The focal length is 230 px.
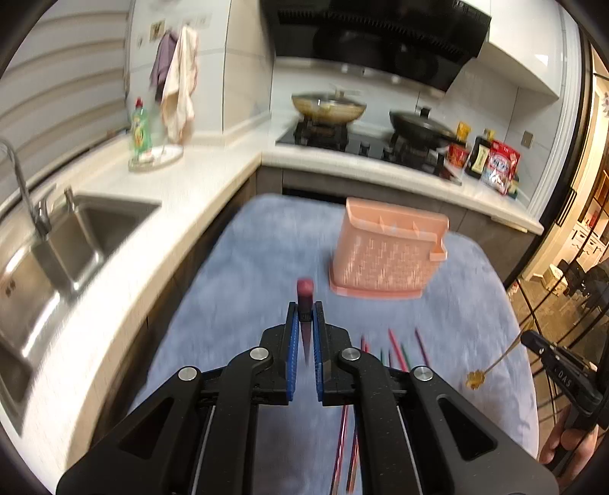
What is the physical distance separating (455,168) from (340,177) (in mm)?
699

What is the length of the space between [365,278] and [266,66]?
1.089m

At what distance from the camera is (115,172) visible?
0.559m

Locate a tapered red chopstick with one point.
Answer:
[305,291]

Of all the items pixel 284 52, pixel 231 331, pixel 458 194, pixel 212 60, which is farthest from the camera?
pixel 284 52

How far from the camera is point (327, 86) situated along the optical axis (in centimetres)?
100.5

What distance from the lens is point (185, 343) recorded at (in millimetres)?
280

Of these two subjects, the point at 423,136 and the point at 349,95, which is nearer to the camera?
the point at 423,136

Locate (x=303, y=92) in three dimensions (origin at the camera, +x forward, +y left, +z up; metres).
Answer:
(1.044, 0.012, 0.818)

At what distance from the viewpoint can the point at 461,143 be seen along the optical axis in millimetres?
577

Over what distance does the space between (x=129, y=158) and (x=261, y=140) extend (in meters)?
0.528

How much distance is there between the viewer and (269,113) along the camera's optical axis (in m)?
1.098

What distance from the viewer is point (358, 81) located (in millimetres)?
961

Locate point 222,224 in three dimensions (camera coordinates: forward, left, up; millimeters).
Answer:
(539, 201, 56)

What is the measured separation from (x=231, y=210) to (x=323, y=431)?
1.716 ft

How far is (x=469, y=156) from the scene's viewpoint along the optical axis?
3.060ft

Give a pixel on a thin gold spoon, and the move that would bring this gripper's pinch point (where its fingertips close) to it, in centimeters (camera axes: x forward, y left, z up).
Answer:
(475, 379), offset (13.2, -28.1, -18.4)

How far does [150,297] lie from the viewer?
291mm

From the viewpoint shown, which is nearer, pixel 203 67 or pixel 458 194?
pixel 203 67
